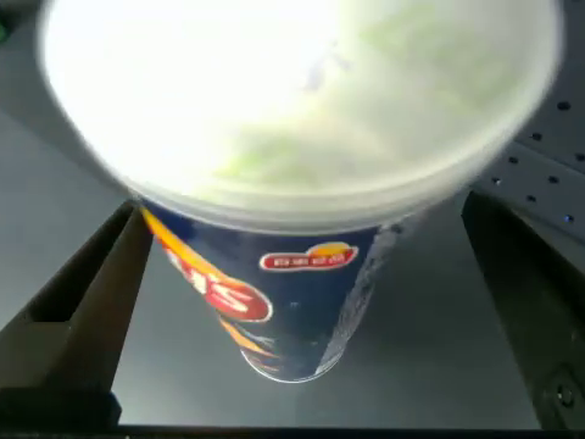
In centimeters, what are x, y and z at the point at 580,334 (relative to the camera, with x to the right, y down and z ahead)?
(5.3, 2.1, 7.6)

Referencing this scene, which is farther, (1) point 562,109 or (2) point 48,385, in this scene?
(1) point 562,109

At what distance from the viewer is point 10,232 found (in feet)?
0.87

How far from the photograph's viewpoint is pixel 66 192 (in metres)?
0.28

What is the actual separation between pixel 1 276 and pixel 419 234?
0.27 meters

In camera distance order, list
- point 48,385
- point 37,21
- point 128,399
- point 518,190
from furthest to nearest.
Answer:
1. point 37,21
2. point 518,190
3. point 128,399
4. point 48,385

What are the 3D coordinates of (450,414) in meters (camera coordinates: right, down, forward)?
(0.086, 0.105, 0.221)

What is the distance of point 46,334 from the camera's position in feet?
0.24

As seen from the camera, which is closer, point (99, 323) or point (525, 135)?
point (99, 323)

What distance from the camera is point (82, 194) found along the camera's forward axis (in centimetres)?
28.2

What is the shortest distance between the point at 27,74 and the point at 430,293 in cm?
36.6

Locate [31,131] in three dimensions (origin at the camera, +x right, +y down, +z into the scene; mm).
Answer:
(-205, -69, 309)

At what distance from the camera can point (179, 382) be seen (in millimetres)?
224

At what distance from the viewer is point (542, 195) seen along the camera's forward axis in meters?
0.27

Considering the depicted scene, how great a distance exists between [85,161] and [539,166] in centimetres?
31.0

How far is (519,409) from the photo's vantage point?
0.22 meters

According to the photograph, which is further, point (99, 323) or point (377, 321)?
point (377, 321)

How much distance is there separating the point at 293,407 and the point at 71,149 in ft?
0.80

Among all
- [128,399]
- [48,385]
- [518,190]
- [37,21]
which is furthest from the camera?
[37,21]

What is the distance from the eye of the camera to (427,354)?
236 millimetres

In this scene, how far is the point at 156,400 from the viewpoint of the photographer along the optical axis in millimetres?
219

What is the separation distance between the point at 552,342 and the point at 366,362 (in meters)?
0.16
